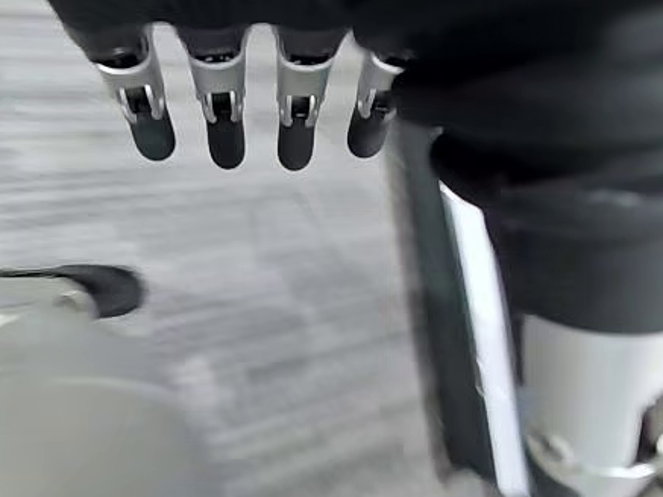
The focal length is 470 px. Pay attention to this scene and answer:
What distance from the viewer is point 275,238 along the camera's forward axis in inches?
28.25

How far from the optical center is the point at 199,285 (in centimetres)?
65.5

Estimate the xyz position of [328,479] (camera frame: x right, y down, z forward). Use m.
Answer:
(-0.004, 0.365, 0.737)

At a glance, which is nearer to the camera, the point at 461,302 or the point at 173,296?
the point at 173,296

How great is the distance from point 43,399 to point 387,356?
0.676m

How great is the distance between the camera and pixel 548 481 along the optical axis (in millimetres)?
102

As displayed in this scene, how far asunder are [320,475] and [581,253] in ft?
2.491

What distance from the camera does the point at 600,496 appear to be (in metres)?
0.096

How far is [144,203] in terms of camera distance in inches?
24.60

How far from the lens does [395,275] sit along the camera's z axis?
2.723ft

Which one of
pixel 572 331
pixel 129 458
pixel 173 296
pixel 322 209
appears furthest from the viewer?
pixel 322 209

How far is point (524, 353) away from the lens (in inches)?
3.25

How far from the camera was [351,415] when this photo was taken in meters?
0.767

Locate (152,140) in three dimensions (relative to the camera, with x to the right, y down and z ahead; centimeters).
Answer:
(-5.9, -3.6, 15.5)

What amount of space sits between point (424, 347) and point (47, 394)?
73.3cm

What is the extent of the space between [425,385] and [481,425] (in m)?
0.136

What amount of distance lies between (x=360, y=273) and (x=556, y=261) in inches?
28.75

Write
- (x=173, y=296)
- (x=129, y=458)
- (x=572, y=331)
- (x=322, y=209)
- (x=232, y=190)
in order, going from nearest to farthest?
1. (x=572, y=331)
2. (x=129, y=458)
3. (x=173, y=296)
4. (x=232, y=190)
5. (x=322, y=209)

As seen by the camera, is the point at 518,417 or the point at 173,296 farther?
the point at 518,417

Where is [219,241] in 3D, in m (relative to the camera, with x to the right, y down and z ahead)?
(-0.161, -0.010, 0.673)

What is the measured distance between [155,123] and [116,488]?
0.423ft

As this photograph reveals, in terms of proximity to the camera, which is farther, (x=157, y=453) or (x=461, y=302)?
(x=461, y=302)

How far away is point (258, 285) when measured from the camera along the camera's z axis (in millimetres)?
700
